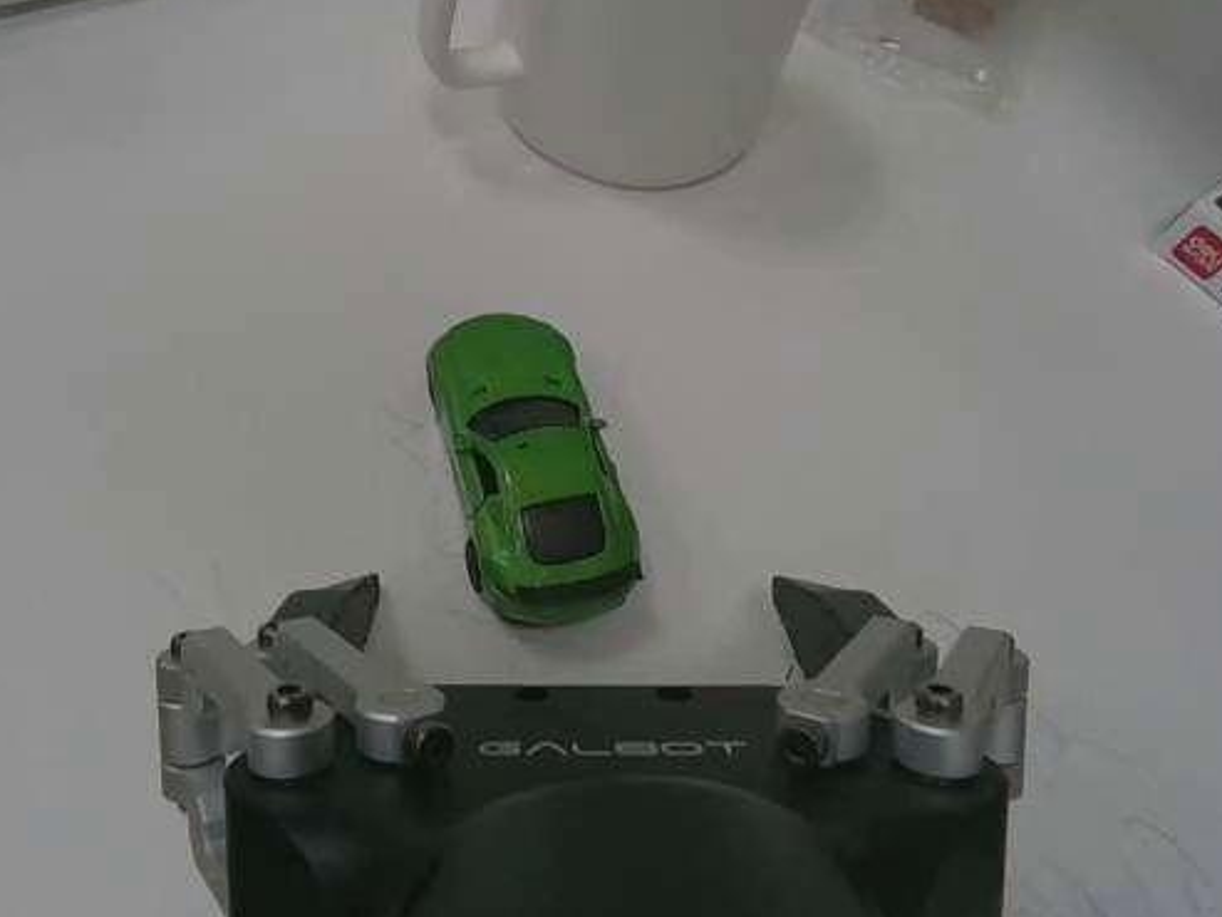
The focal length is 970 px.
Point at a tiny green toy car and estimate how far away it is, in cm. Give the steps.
Pixel: (551, 551)
Endpoints: (457, 483), (605, 452)
Span in the image = sqrt((605 - 457)^2 + (483 - 452)^2) = 151 px
Real span: about 3.5 cm
Depth = focal length * real span / span in the image = 970 * 3.5 / 151 = 22.5 cm
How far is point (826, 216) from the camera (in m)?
0.313
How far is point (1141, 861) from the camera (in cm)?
21.7
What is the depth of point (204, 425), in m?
0.240
